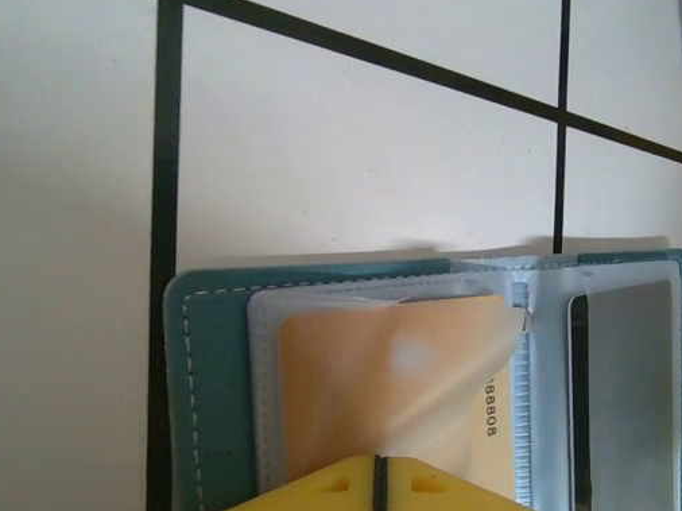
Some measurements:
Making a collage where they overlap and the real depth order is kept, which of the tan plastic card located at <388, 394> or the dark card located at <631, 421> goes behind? the dark card
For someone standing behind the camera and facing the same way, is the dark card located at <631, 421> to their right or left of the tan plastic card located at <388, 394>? right
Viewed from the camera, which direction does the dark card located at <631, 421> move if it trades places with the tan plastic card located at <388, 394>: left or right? left
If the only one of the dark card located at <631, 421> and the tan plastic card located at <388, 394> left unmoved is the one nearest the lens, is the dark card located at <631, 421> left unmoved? no
